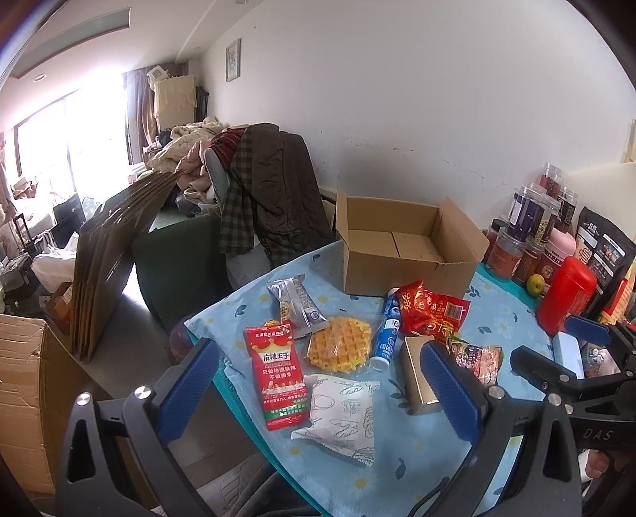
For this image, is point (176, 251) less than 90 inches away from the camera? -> yes
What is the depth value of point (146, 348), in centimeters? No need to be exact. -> 103 centimeters
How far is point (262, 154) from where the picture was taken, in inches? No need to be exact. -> 33 inches
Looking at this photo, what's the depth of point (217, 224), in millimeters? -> 1010 millimeters
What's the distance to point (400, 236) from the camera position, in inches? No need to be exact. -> 23 inches
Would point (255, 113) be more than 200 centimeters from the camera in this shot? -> no
